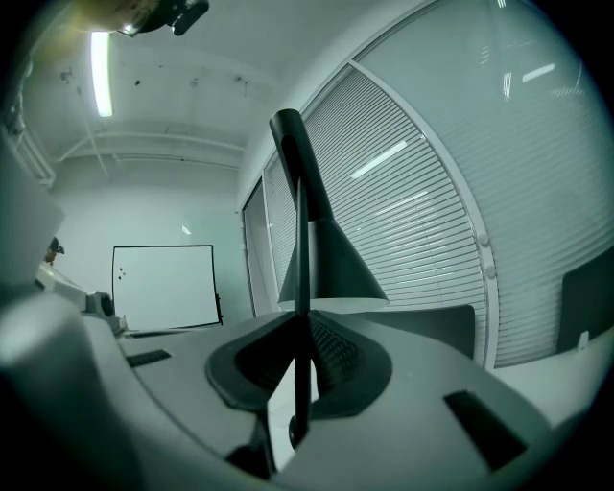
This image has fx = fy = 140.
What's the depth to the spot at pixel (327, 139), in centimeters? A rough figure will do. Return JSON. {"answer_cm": 74}
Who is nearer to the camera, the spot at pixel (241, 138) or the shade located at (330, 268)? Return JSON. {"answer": "shade located at (330, 268)"}
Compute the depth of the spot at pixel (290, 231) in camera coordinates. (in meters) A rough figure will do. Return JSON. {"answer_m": 1.03}
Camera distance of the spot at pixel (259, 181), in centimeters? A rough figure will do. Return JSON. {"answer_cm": 155}
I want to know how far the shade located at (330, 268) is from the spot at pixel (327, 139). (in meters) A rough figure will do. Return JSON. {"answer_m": 0.88}
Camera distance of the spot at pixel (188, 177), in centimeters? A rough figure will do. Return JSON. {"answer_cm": 183}
